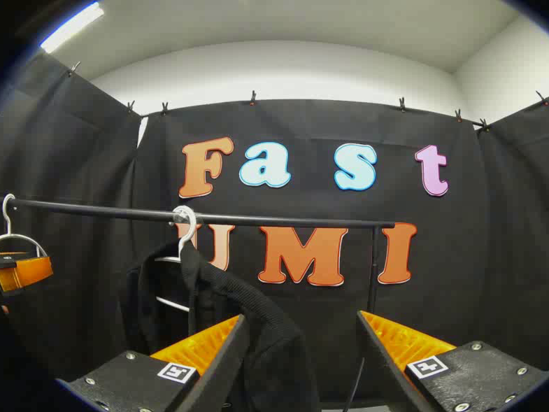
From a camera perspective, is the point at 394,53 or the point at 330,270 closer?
the point at 330,270

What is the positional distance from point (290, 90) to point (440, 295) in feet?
5.212

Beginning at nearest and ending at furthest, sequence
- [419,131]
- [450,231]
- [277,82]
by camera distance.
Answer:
[450,231] → [419,131] → [277,82]

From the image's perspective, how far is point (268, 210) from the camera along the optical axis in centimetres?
103.6

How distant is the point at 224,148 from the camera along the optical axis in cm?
117.4

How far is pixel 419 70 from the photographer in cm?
125.3

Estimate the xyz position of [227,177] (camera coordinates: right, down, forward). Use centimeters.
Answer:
(-24.3, -16.7, 112.3)

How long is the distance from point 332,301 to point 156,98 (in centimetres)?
194.4

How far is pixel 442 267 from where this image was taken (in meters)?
0.807

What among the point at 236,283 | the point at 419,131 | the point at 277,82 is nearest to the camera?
the point at 236,283

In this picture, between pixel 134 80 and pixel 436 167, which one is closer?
pixel 436 167

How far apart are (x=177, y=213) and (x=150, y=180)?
1052mm

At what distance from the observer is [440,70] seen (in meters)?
1.272

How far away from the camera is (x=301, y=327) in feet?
2.884

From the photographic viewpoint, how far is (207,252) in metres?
1.033

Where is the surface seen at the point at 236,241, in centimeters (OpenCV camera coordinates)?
(-17.7, 18.6, 101.2)

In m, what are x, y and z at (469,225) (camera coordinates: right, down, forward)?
(0.991, 0.108, 0.810)

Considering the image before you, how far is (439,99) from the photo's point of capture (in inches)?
44.82

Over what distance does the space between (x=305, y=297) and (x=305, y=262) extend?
18.4cm

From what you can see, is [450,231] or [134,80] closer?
[450,231]

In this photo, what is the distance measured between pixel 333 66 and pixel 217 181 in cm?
125.7

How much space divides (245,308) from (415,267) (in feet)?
2.921

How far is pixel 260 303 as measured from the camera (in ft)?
0.968
